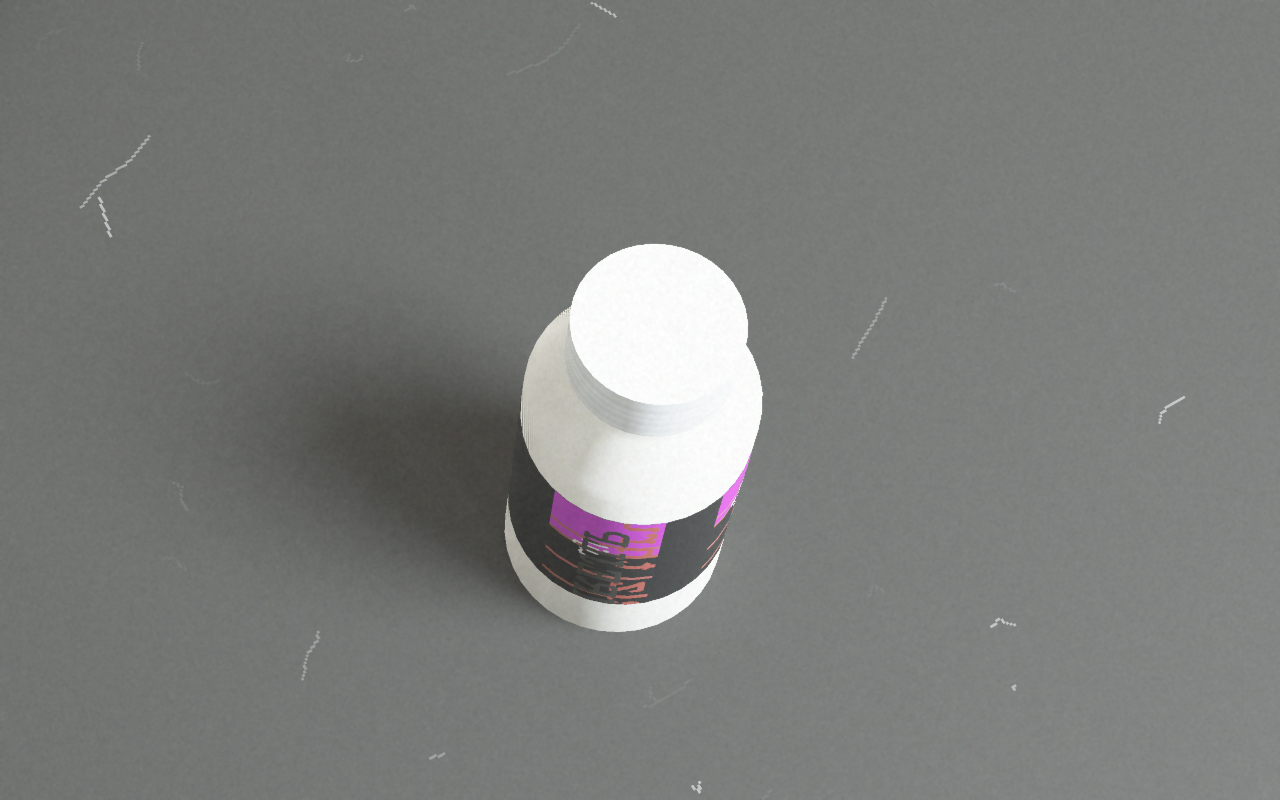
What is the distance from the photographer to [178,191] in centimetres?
61.0

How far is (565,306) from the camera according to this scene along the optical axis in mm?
608

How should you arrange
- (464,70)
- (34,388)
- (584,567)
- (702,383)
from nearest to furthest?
(702,383), (584,567), (34,388), (464,70)

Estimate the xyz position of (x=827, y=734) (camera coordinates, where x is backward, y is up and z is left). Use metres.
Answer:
(-0.575, -0.064, -0.036)

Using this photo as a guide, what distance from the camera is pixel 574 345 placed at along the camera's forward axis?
1.647 feet

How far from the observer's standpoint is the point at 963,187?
0.628 meters

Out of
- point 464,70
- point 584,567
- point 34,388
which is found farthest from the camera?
point 464,70

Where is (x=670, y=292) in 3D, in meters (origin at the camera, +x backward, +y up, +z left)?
(-0.508, 0.018, -0.005)

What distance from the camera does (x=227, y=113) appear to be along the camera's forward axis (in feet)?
2.031

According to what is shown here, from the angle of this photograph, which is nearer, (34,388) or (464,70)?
(34,388)

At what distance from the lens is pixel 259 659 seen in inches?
22.47

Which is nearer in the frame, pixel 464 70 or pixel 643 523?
pixel 643 523

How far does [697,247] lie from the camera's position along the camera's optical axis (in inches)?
24.26

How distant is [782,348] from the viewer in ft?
1.996

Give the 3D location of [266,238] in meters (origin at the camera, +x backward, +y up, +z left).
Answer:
(-0.608, 0.033, 0.075)

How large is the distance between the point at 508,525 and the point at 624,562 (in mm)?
38

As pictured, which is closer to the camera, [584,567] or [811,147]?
[584,567]

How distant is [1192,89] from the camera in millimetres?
643

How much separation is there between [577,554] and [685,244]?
3.64 inches

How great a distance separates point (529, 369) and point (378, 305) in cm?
8.3

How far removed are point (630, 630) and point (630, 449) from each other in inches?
2.96

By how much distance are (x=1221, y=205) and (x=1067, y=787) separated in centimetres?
13.4
